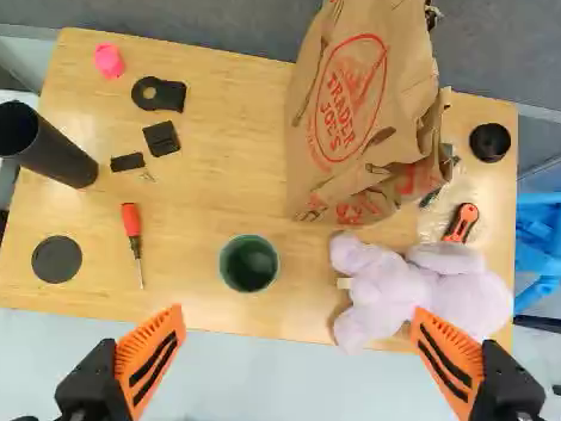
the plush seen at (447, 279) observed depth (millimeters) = 459
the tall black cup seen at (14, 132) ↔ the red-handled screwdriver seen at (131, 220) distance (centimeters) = 21.9
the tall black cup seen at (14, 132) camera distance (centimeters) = 45.9
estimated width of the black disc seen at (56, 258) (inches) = 3.8
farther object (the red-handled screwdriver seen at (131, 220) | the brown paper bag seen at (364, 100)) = red-handled screwdriver
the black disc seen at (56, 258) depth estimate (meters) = 0.558
